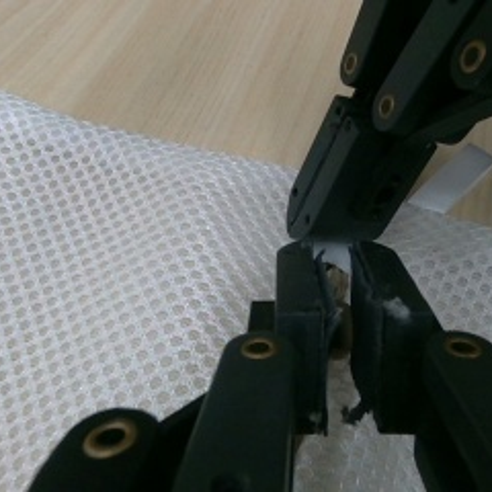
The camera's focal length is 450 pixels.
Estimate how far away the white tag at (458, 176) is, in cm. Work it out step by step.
Physical size: about 2.5 cm
Edges: (427, 208), (485, 150)
Apparent size = sqrt((485 - 427)^2 + (208 - 150)^2) = 82 px
Depth = focal length * physical size / apparent size = 450 * 2.5 / 82 = 13.7 cm
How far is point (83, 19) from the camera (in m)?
0.177
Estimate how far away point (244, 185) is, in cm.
13.7
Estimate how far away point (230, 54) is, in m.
0.173
